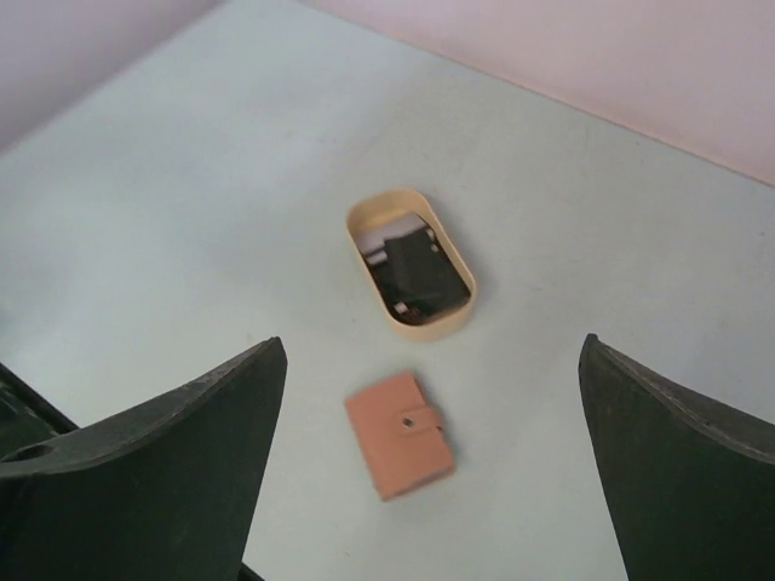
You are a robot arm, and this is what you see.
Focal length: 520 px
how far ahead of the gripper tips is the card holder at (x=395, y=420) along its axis about 137 millimeters
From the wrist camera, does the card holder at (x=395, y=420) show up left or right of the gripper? left
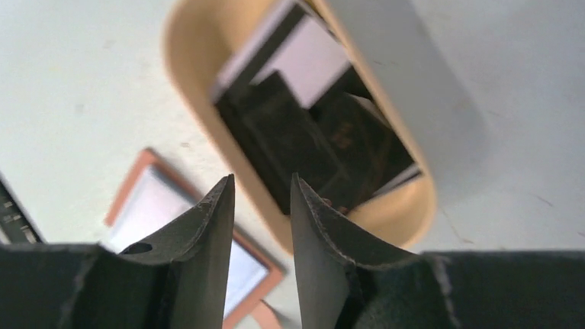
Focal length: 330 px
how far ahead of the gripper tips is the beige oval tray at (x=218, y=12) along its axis about 130 millimeters
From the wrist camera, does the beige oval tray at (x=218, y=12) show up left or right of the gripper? left
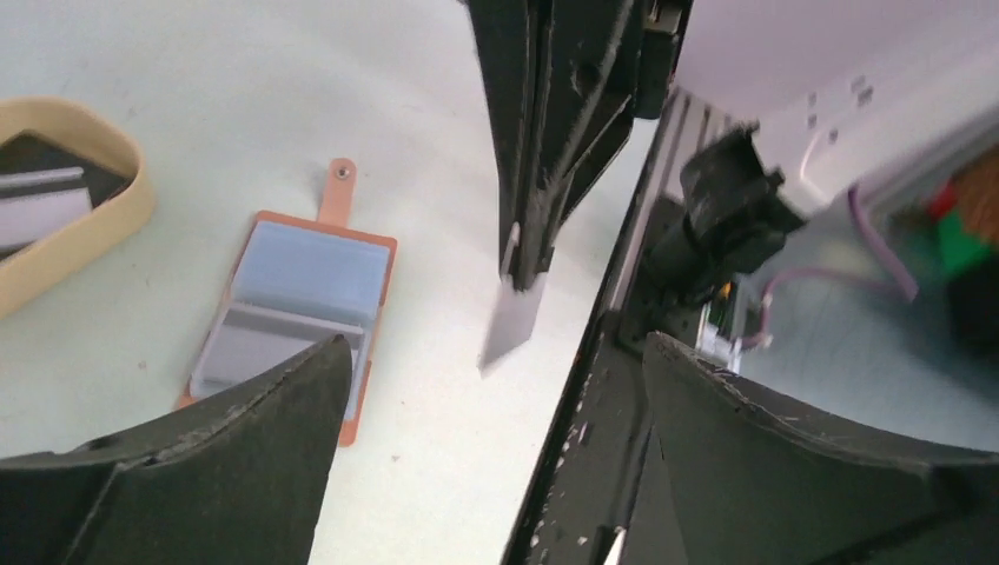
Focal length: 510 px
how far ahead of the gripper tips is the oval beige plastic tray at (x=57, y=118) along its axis about 214 millimeters
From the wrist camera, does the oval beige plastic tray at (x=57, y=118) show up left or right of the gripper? left
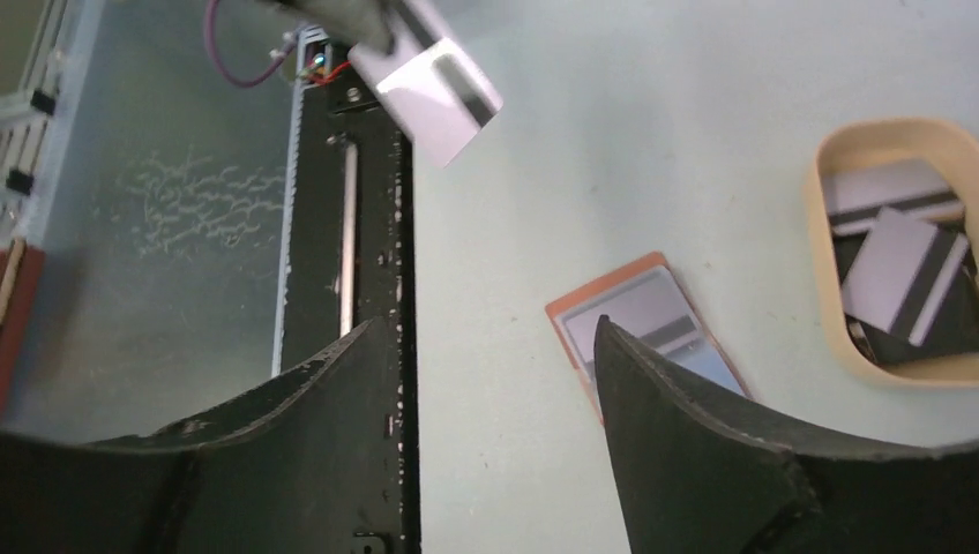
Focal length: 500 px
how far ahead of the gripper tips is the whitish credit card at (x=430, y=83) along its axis about 163 millimeters
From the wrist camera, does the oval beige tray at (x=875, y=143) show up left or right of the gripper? right
